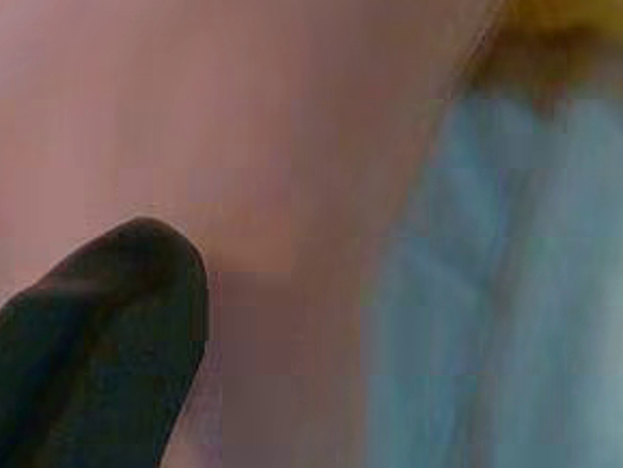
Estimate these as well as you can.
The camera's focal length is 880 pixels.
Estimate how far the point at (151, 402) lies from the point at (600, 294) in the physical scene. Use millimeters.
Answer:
154 millimeters
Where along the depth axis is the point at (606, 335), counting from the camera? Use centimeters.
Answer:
20.9 centimeters
